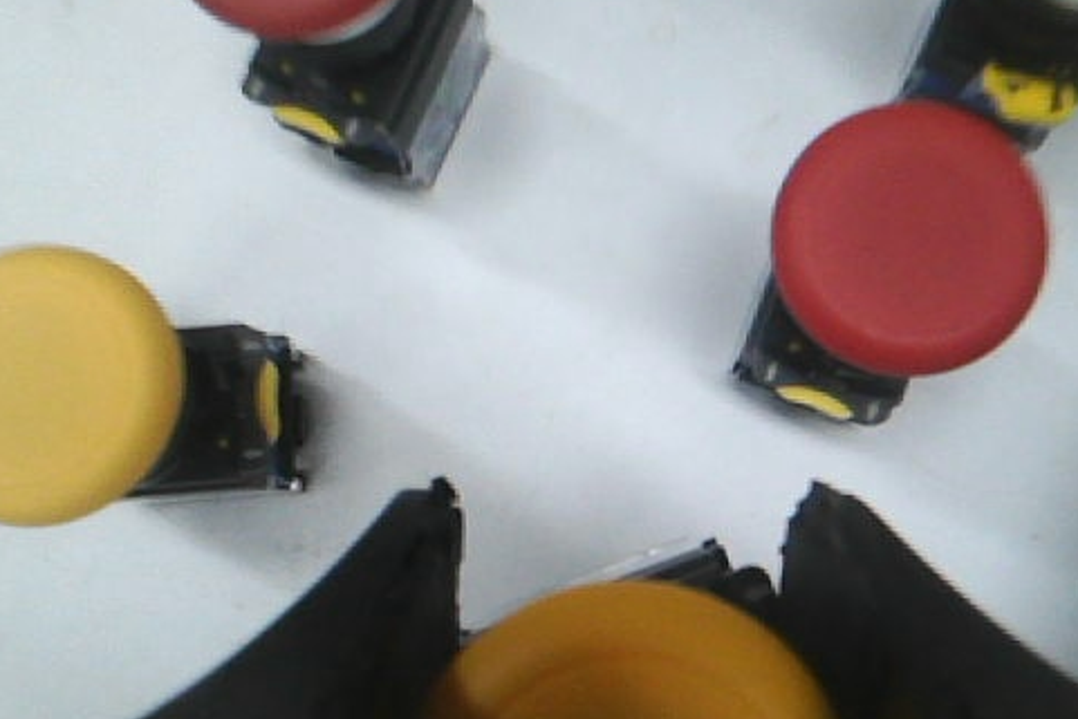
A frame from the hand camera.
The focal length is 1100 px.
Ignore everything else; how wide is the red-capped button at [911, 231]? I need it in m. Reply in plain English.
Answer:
The width of the red-capped button at [911, 231] is 0.037 metres.
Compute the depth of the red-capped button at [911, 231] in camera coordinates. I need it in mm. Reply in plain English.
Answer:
Seen from the camera, the red-capped button at [911, 231] lies at a depth of 152 millimetres.
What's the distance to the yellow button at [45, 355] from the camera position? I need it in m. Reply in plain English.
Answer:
The yellow button at [45, 355] appears at a camera distance of 0.148 metres.
